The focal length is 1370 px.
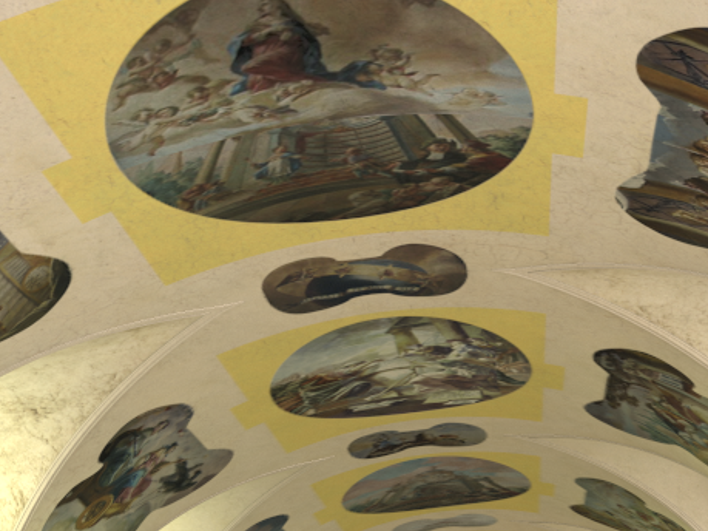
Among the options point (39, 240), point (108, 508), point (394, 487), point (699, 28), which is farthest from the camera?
point (394, 487)

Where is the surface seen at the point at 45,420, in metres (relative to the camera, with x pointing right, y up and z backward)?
(-3.84, -1.94, -17.14)

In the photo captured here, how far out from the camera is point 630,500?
25268mm

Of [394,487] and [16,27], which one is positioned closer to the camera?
[16,27]

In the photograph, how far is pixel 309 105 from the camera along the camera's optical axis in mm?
12352

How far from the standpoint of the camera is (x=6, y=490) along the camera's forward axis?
1755cm

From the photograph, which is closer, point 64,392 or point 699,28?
point 699,28

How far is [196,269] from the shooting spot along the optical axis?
594 inches

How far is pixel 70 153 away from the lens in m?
12.1

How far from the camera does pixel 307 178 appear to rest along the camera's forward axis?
13.7m

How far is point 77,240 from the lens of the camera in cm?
1350

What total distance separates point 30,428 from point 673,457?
9936 mm

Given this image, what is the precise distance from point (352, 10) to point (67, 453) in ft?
28.2

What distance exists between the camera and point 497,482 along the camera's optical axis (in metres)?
26.9

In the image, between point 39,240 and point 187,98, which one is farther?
point 39,240

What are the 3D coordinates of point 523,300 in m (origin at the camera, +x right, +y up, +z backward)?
(2.10, -0.43, -16.86)

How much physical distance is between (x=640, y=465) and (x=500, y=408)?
3532 mm

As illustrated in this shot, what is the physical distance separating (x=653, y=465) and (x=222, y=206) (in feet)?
40.6

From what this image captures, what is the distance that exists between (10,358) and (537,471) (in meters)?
13.3

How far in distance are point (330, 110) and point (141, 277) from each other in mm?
3436

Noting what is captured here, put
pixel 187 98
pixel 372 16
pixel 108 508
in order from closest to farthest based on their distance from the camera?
1. pixel 372 16
2. pixel 187 98
3. pixel 108 508

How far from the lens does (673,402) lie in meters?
18.7

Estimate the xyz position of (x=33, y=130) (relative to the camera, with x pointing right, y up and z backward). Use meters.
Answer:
(-2.65, 1.10, -11.63)
